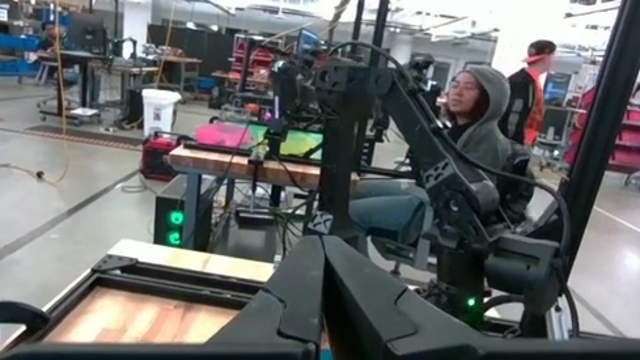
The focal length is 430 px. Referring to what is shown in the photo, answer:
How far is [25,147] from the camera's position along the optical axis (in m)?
4.313

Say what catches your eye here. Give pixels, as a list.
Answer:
- person (478, 114)

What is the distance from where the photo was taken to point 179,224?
7.263 feet

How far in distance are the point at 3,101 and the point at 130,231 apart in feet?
13.898

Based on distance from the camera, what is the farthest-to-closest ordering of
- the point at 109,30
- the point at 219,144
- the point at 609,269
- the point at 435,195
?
the point at 109,30 > the point at 609,269 > the point at 219,144 > the point at 435,195

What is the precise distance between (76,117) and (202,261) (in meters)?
5.435

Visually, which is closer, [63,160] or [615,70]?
[615,70]

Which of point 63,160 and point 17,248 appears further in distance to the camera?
point 63,160

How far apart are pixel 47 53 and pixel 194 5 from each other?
1955 mm

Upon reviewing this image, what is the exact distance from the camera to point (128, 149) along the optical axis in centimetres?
485.1

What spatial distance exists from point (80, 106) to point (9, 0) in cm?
144.6

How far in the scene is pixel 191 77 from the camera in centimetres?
524.5

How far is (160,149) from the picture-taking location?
3871mm

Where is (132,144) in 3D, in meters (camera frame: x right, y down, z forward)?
(-2.298, -0.434, 5.015)

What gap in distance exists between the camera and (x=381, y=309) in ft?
0.224

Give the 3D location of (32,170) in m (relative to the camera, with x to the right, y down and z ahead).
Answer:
(-2.673, -0.086, 3.695)

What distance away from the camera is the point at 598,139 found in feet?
2.047

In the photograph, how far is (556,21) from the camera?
15.966ft
